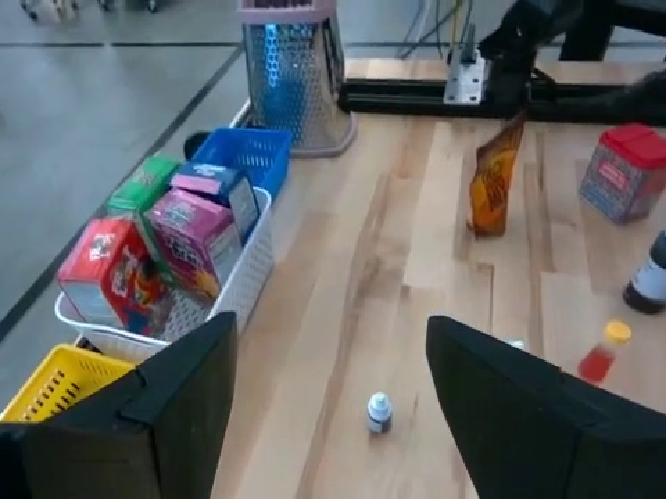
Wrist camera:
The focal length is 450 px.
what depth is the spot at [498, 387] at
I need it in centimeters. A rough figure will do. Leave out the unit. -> 8
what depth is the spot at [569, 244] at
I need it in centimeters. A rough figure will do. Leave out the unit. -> 49
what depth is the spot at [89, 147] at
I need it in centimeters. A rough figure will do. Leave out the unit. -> 231
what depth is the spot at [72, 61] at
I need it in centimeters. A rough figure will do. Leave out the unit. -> 310
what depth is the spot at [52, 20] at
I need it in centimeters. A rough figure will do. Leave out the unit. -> 374
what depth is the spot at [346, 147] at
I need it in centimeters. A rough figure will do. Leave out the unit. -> 64
